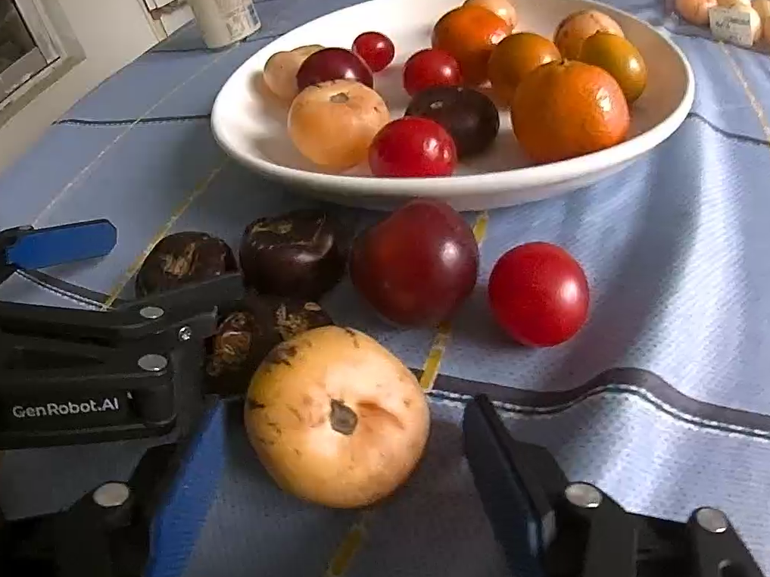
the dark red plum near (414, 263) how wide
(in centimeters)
3.5 centimeters
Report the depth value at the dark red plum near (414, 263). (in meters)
0.133 meters
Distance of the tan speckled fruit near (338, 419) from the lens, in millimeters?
107 millimeters
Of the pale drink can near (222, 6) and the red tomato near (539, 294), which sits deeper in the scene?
the pale drink can
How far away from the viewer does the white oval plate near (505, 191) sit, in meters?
0.142 meters
